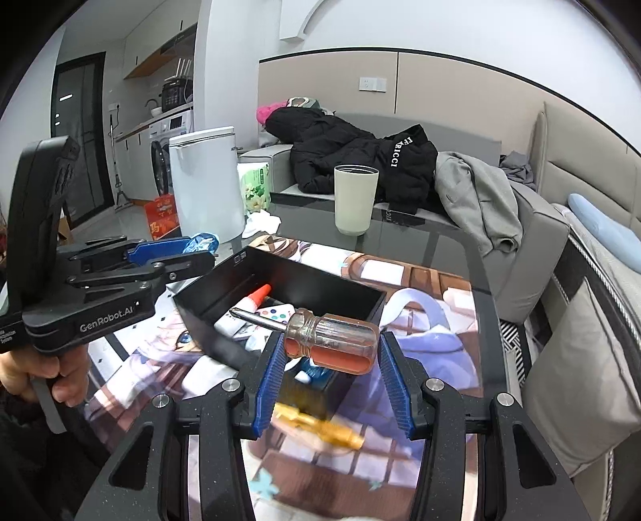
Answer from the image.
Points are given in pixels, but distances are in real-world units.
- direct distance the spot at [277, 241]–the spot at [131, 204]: 115.2 in
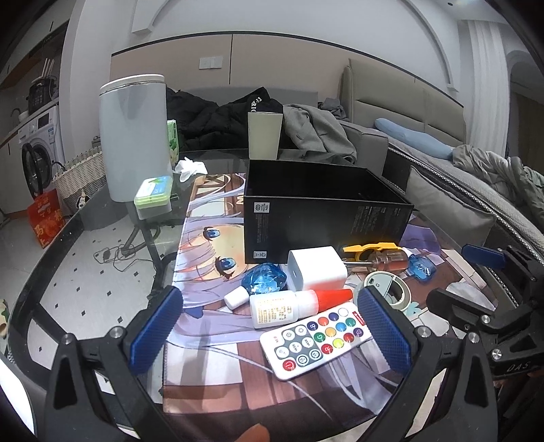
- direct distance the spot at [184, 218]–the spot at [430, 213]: 29.8 in
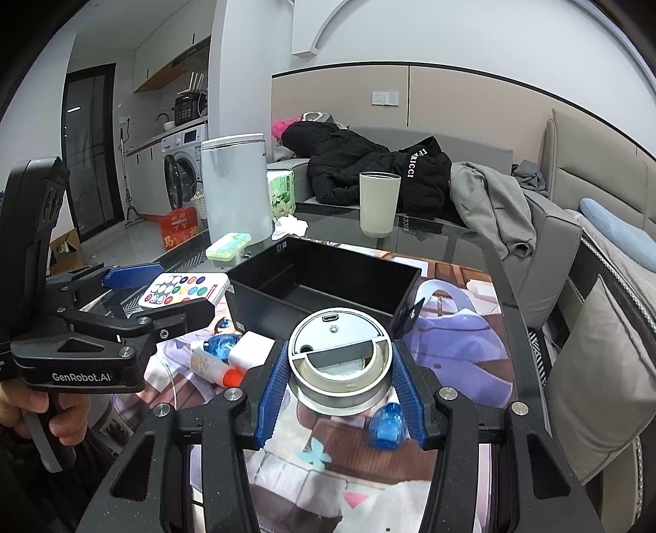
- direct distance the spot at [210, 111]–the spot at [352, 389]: 69.1 in
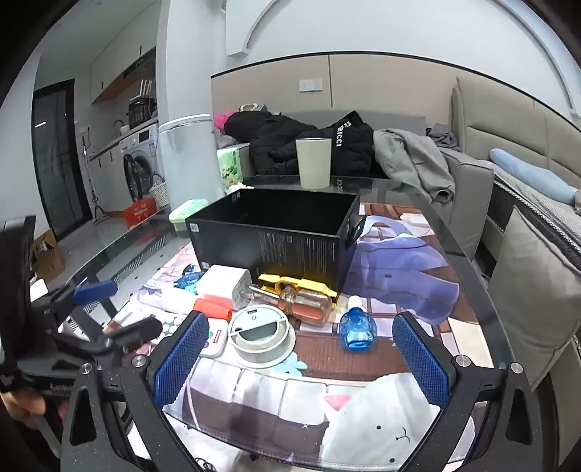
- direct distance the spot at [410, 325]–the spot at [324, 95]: 64.0 in
